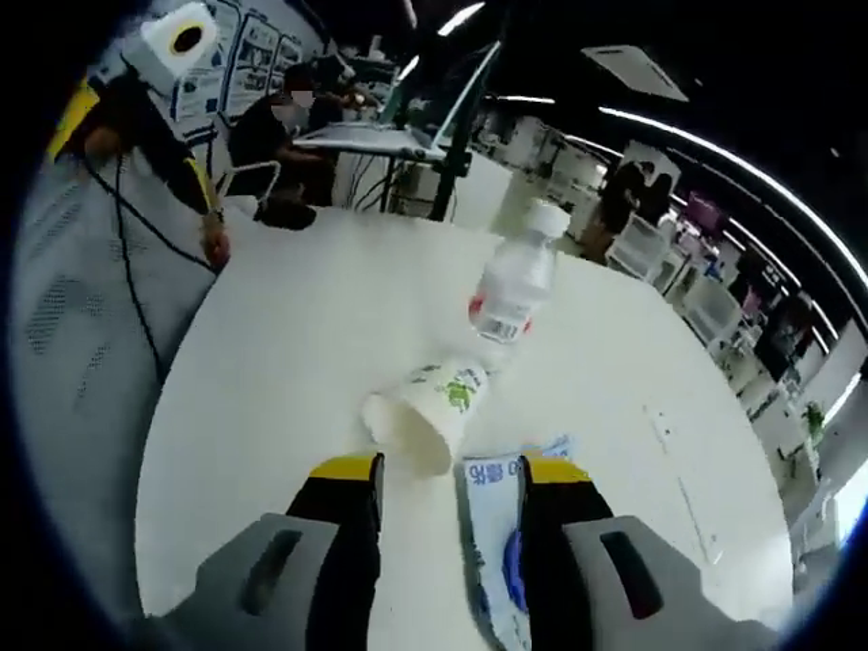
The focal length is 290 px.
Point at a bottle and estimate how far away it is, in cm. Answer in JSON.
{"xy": [513, 288], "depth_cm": 21.2}
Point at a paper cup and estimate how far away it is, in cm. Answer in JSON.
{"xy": [441, 400], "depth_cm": 17.5}
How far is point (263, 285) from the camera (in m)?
0.283
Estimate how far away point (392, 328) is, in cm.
29.9
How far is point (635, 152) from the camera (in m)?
3.670
